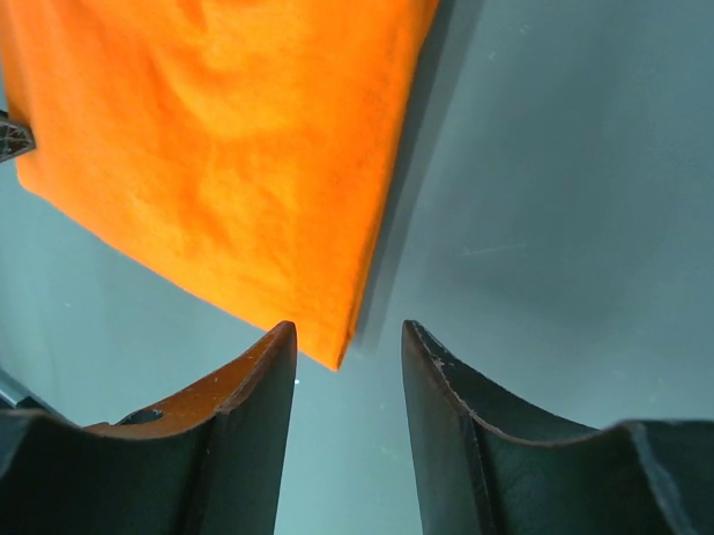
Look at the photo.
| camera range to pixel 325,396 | 22.2cm |
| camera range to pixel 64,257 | 29.4cm |
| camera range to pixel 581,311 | 14.7cm |
